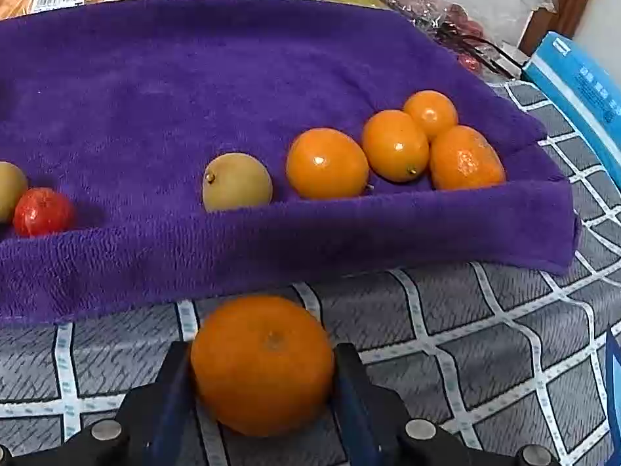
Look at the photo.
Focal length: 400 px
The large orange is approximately 3.9 centimetres in width.
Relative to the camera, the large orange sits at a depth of 9.8 centimetres.
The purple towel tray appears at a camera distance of 11.3 centimetres.
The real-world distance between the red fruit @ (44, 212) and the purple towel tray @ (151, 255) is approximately 4.8 centimetres.
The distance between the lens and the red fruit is 12.6 centimetres.
